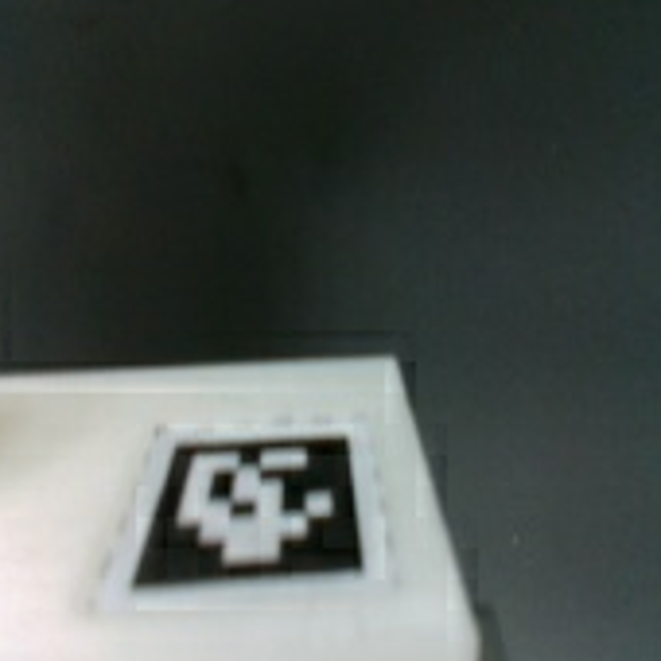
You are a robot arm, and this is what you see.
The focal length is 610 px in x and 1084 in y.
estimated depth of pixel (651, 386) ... 0.149 m
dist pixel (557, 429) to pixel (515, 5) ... 0.057 m
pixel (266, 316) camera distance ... 0.142 m
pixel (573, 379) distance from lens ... 0.147 m
